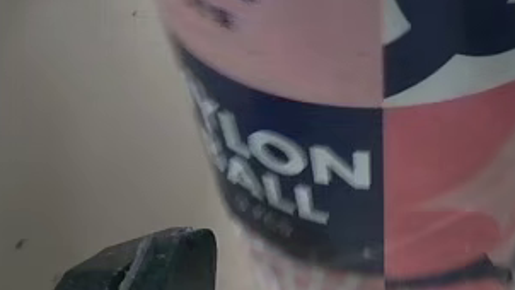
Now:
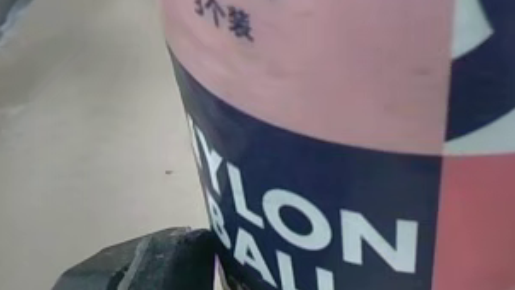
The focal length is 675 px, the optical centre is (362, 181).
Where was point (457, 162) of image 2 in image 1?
moved
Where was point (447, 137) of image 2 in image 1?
moved
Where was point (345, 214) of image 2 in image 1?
moved
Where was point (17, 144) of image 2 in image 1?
out of view
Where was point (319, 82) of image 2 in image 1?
moved
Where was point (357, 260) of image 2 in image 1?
moved
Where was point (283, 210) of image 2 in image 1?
moved
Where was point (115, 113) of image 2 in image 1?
out of view
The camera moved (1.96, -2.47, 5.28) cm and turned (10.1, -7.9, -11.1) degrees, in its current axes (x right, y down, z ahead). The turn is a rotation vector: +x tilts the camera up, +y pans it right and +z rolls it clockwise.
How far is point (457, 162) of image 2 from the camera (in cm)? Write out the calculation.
Same point in image 1: it moved, so can't triangulate
Depth by eye ≈ 5.9 cm
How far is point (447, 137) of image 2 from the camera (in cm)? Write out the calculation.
Same point in image 1: it moved, so can't triangulate
Depth by eye ≈ 5.7 cm
